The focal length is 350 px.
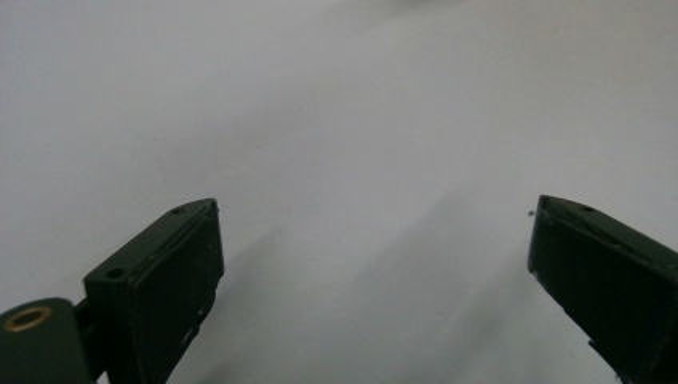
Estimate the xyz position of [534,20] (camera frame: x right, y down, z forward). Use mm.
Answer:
(107, -94, 188)

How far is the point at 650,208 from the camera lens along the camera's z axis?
133 millimetres

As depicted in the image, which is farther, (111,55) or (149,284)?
(111,55)

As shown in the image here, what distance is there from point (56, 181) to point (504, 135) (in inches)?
6.95

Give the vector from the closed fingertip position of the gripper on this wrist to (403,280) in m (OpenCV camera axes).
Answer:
(0.012, 0.022, 0.002)

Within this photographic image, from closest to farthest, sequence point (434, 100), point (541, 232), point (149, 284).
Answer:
point (149, 284)
point (541, 232)
point (434, 100)

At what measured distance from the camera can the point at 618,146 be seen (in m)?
0.148

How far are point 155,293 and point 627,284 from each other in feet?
0.285

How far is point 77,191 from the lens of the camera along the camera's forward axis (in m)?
0.125

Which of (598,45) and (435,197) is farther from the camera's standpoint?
(598,45)

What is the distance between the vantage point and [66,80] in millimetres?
149

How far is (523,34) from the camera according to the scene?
18.1 centimetres

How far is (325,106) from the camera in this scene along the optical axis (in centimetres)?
15.0

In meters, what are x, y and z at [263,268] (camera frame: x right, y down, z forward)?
(-0.025, 0.025, 0.115)

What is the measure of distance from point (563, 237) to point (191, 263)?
83mm

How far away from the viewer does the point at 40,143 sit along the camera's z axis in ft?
0.439

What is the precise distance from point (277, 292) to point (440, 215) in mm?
64

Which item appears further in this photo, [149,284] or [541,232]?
[541,232]

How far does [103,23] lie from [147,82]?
0.049 metres

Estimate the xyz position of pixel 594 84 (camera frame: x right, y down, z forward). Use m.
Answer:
(0.123, -0.052, 0.166)

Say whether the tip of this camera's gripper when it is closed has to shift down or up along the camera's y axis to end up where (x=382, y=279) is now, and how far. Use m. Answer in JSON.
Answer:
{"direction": "down", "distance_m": 0.021}

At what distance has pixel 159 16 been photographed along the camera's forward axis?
172mm

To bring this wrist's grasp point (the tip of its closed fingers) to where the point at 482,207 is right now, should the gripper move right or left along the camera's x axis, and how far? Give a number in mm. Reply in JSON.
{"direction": "right", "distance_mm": 44}

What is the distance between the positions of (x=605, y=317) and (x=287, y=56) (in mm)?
152

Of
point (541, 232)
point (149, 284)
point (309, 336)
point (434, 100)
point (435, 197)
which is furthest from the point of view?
point (434, 100)

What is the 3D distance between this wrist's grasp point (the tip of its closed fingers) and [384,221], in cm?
1.4

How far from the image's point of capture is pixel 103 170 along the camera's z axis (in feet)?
0.425
